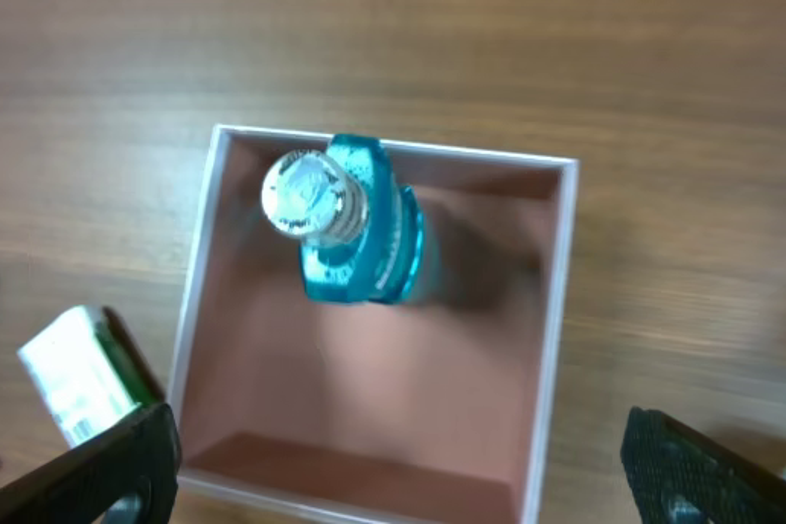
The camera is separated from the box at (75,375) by 13.2 in.
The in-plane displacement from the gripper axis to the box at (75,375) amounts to 9.1 in left and 5.8 in down.
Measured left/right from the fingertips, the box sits 9.1 in left.
